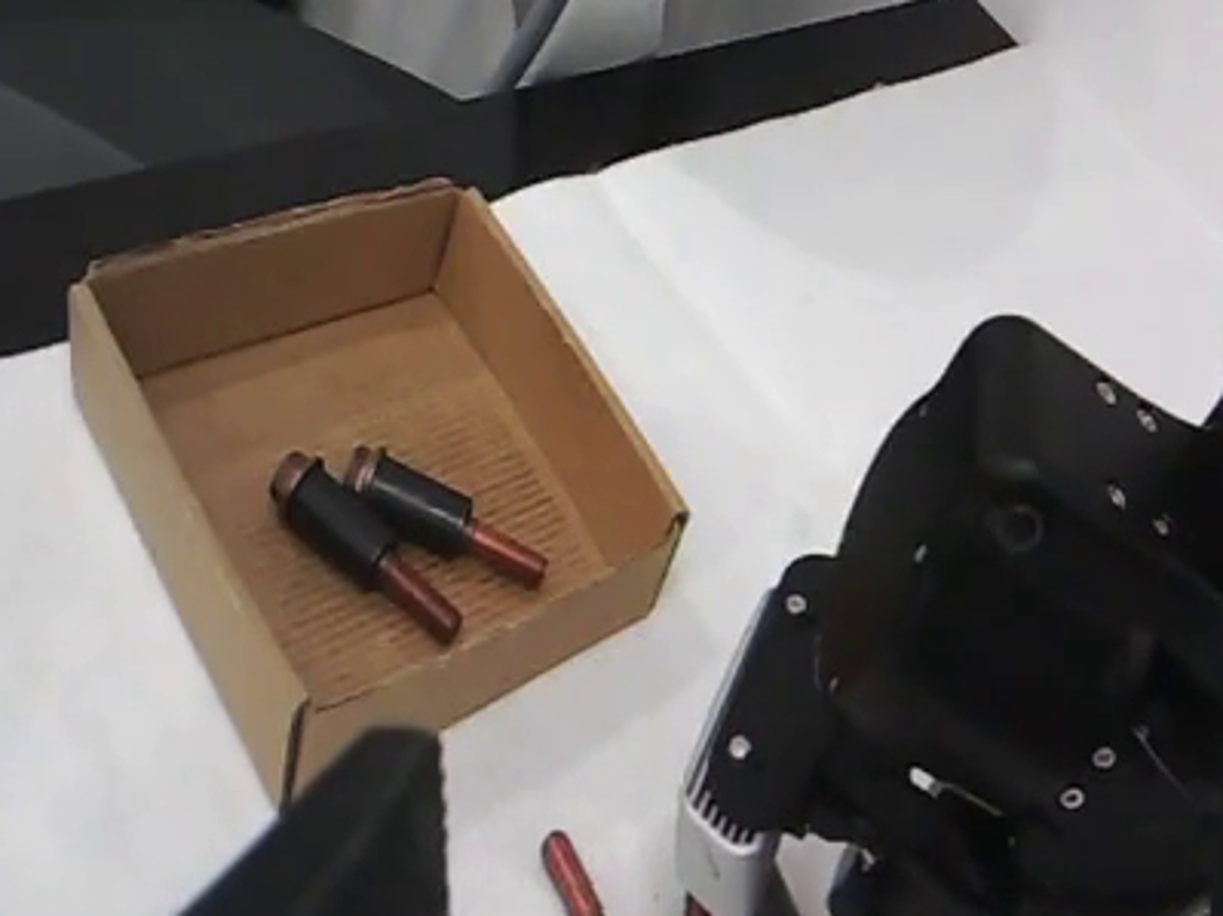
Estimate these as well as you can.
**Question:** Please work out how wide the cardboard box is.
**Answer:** 13.7 centimetres

